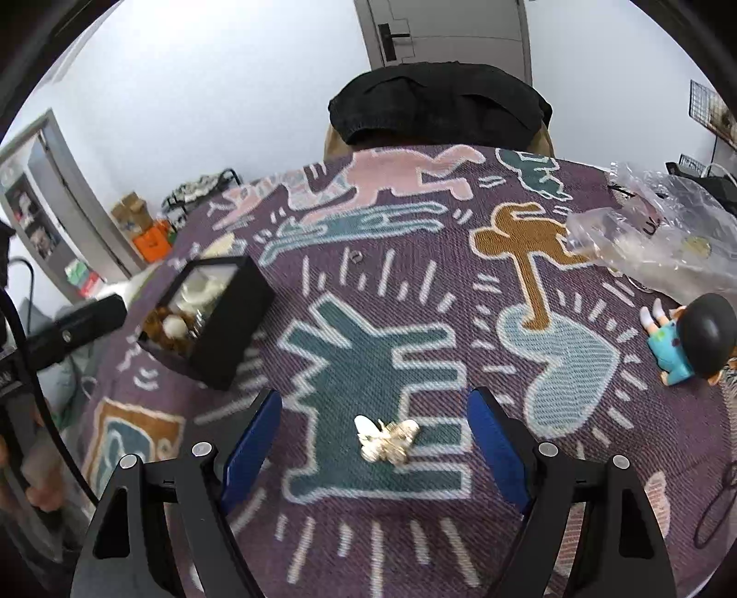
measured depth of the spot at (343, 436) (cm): 18.5
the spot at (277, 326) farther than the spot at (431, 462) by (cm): 9.7
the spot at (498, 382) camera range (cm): 18.5
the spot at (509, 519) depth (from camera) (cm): 12.5
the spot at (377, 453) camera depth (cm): 17.1
